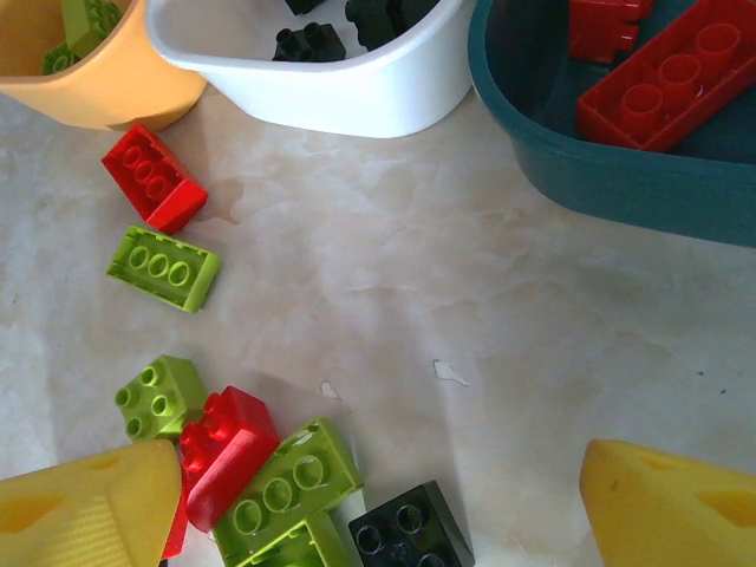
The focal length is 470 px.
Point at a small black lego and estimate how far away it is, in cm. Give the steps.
Position in the image: (315, 44)
Opposite edges: (277, 42), (341, 42)
Size in the image = 341 − 277 = 64 px
Real size ≈ 3.3 cm
Distance = focal length × real size / size in the image = 470 × 3.3 / 64 = 24.2 cm
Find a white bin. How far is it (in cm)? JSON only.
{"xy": [390, 91], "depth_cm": 18.2}
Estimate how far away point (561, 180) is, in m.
0.15
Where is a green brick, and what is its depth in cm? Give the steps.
Position in the image: (169, 268)
Opposite edges: (151, 295), (177, 240)
Size in the image = √((177 − 151)² + (295 − 240)²) = 61 px
Real size ≈ 3.2 cm
Distance = focal length × real size / size in the image = 470 × 3.2 / 61 = 24.7 cm
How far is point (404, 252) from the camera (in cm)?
20.8
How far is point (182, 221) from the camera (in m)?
0.25
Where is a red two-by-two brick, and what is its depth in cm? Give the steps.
Position in the image: (225, 448)
Opposite edges: (184, 430), (250, 480)
Size in the image = √((250 − 184)² + (480 − 430)²) = 83 px
Real size ≈ 3.3 cm
Distance = focal length × real size / size in the image = 470 × 3.3 / 83 = 18.7 cm
